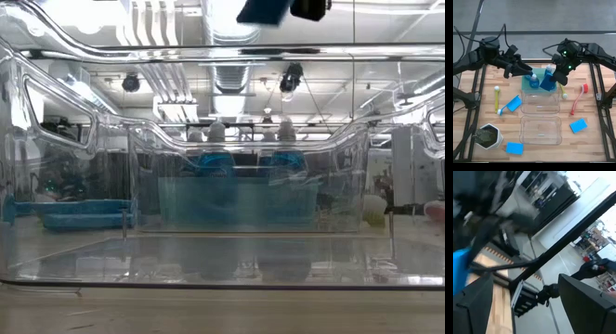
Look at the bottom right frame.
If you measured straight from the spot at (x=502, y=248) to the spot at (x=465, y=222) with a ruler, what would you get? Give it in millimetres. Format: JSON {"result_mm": 776}
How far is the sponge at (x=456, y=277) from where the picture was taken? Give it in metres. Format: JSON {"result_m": 0.185}
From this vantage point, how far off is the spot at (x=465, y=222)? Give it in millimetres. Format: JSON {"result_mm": 211}
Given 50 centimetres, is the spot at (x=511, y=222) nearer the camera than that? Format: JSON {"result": true}
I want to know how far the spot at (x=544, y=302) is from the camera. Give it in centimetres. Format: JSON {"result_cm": 94.3}
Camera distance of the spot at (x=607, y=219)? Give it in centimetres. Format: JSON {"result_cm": 486.4}
